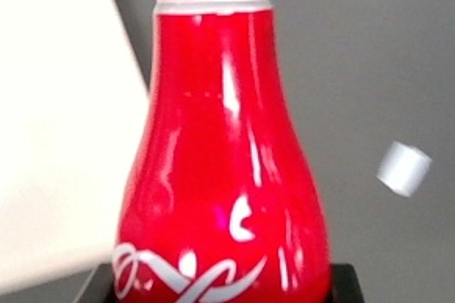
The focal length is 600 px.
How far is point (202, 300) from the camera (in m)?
0.124
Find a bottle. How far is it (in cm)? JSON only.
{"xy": [214, 225], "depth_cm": 12.5}
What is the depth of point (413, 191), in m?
0.391
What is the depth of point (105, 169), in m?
0.375
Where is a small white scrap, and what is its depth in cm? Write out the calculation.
Location: (402, 169)
Endpoints: (392, 192), (414, 147)
Apparent span = √((414 - 392)² + (192 - 147)²) = 50 px
Real span ≈ 3.3 cm
Distance from the camera = focal length × real span / apparent span = 600 × 3.3 / 50 = 39.6 cm
